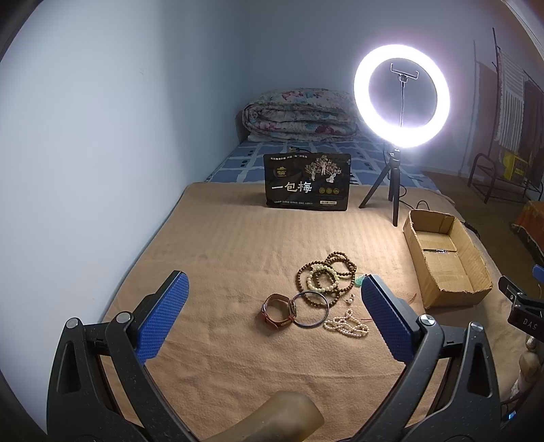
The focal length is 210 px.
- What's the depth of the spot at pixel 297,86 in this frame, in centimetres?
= 129.5
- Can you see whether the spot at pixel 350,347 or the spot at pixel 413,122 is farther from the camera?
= spot at pixel 413,122
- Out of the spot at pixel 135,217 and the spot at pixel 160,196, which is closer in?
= spot at pixel 135,217
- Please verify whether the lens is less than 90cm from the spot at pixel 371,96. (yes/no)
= yes
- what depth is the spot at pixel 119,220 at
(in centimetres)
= 39.5
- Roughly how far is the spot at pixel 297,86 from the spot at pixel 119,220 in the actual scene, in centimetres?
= 140.0
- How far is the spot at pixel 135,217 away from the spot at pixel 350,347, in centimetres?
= 54.4
